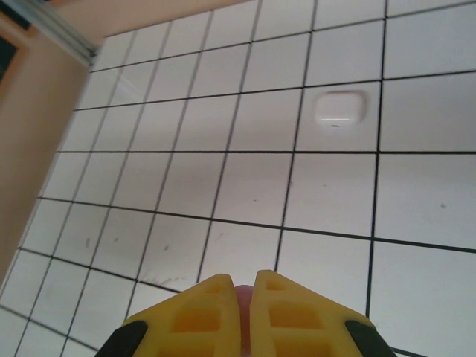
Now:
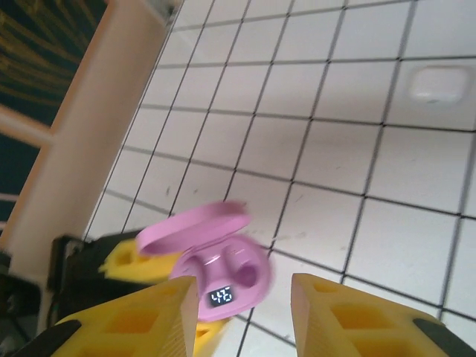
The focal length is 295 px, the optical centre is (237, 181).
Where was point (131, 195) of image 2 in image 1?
[49, 250]
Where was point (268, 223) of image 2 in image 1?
[190, 267]
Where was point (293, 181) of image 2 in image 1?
[212, 219]
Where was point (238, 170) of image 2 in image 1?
[158, 213]
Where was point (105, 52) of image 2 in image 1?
[18, 98]
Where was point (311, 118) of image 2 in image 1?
[226, 151]
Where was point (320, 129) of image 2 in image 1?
[236, 160]
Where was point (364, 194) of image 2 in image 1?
[282, 226]
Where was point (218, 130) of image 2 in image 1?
[137, 171]
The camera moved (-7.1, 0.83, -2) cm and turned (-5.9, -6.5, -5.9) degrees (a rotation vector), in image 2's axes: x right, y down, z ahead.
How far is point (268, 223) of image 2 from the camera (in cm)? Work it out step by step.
Same point in image 1: (190, 267)
Lens distortion: small
Without the rotation = (190, 267) rotated by (5.9, 6.5, 5.9) degrees = (218, 231)
Parallax in x = 218 − 268 = -50 px
Pixels from centre = 218 − 237 = -19 px
Depth = (focal length × move right − pixels from centre × move ahead) / parallax = (295 × (-7.1) − (-19) × (-2)) / (-50) = (-2094.5 − 38) / (-50) = -2132.5 / (-50) = 42.6 cm
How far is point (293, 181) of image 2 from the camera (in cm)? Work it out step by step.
Same point in image 1: (212, 219)
Lens distortion: small
Without the rotation = (212, 219) rotated by (5.9, 6.5, 5.9) degrees = (243, 187)
Parallax in x = 243 − 293 = -50 px
Pixels from centre = 243 − 237 = 6 px
Depth = (focal length × move right − pixels from centre × move ahead) / parallax = (295 × (-7.1) − 6 × (-2)) / (-50) = (-2094.5 − (-12)) / (-50) = -2082.5 / (-50) = 41.6 cm
